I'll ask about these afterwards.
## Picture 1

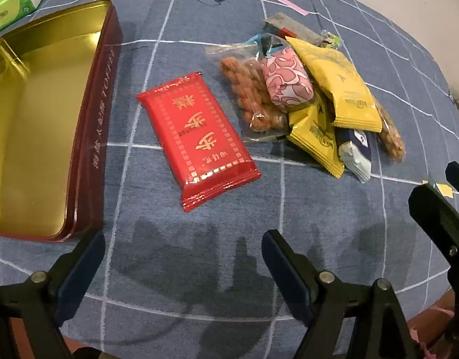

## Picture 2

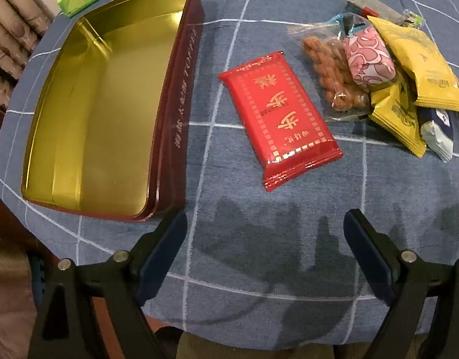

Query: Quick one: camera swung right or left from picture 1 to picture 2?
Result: left
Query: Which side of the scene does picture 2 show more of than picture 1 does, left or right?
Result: left
